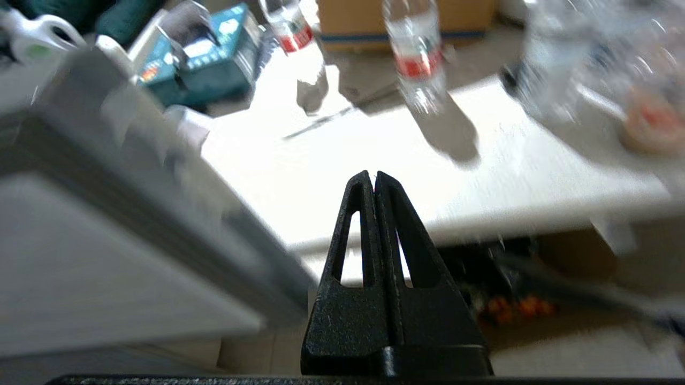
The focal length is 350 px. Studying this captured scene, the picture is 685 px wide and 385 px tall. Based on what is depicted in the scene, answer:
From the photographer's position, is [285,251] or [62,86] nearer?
[62,86]

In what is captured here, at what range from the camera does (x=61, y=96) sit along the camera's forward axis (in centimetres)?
18.9

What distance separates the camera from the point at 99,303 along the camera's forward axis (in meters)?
0.346

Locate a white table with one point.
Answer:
(374,176)

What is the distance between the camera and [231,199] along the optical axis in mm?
318

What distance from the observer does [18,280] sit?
0.294 m

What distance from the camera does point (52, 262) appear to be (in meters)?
0.272

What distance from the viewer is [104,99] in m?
0.210

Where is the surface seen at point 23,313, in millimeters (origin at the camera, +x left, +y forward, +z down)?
(338, 359, 126)

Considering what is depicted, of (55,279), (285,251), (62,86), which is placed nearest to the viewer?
(62,86)

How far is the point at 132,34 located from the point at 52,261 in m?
0.926

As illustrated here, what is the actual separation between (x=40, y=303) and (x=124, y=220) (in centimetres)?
19.8

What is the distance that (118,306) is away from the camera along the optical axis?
1.160 ft

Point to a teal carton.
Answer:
[214, 58]

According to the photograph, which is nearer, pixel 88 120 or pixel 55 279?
pixel 88 120

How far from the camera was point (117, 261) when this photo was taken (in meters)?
0.277

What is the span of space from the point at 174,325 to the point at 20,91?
1.007 ft

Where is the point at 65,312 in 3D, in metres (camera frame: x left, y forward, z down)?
(0.296, 0.361, 0.125)

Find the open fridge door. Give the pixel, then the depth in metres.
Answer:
(123, 225), 0.243 metres
